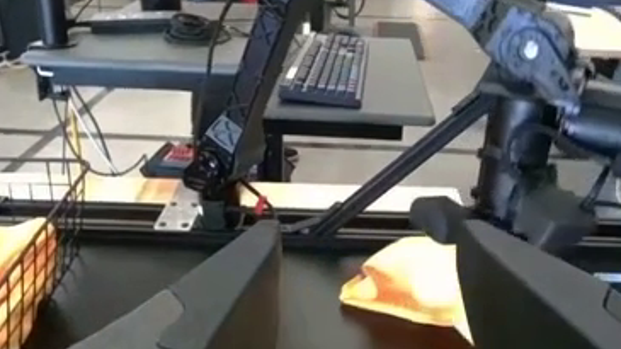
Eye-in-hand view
- range the spot at <34, 281> to the towel at <405, 286>: 391 millimeters.
- closest to lens, the spot at <546, 53> or the spot at <34, 281>: The spot at <546, 53>.
- true distance the spot at <191, 308> to the spot at <546, 53>: 441 millimeters.
- the towel at <405, 286> z-depth: 614 millimeters.
- the spot at <548, 50> depth estimate: 439 millimeters.
- the spot at <191, 308> depth (from camera): 69 millimeters.
- range the spot at <477, 286> to the spot at <548, 50>: 399 millimeters.
